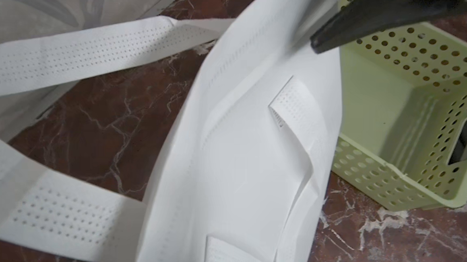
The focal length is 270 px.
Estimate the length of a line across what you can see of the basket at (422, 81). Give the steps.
True span: about 22.6 cm
Edge pixels: (377, 201), (439, 29)
Span in pixels = sqrt((439 - 377)^2 + (201 - 29)^2) = 183 px
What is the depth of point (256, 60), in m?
0.144
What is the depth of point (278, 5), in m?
0.135
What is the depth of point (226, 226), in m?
0.146
